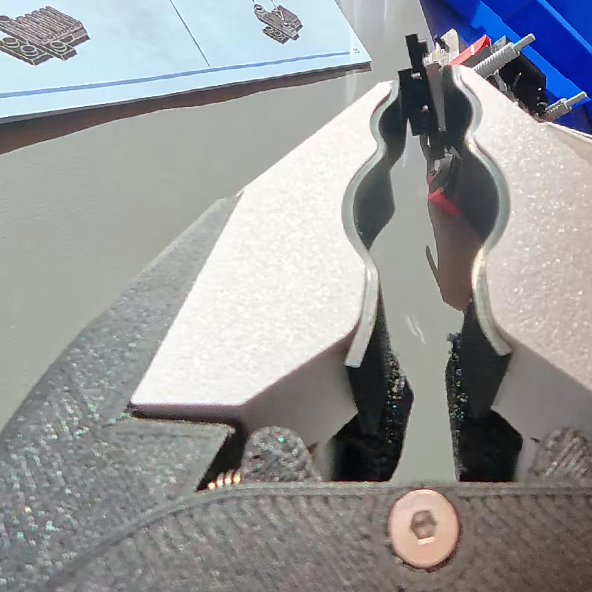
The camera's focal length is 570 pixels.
Prompt: What is the depth value of point (233, 77)? Answer in cm. Just the number.
Response: 19.2

Prompt: What is the depth value of point (499, 377)? Answer in cm. Just the number.
Response: 7.2

Prompt: What is the depth value of point (400, 330)? Answer in cm. Just the number.
Response: 20.5

Prompt: What is the depth value of point (520, 275)? Answer in cm. Just the number.
Response: 7.7

